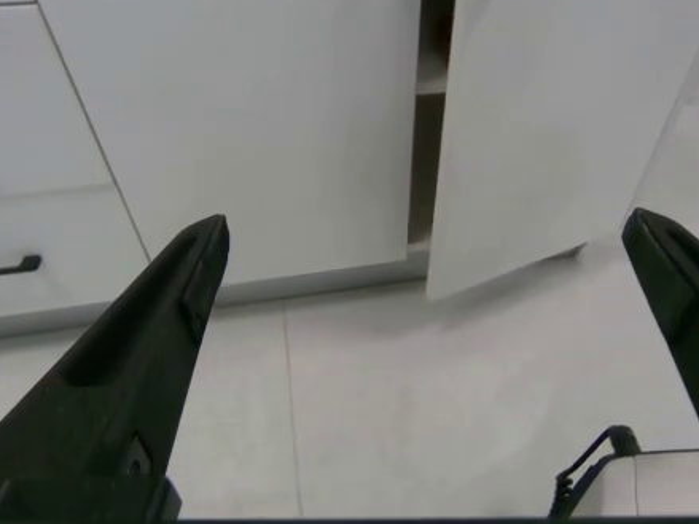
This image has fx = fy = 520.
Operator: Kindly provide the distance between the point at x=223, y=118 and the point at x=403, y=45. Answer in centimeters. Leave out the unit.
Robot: 23.1
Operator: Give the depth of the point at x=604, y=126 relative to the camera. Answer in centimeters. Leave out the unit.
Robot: 70.1
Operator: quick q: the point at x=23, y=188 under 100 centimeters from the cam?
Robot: Yes
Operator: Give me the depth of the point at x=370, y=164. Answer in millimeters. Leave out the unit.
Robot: 721
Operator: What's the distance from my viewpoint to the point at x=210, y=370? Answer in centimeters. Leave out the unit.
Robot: 84.8
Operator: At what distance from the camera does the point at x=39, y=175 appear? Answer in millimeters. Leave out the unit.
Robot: 661
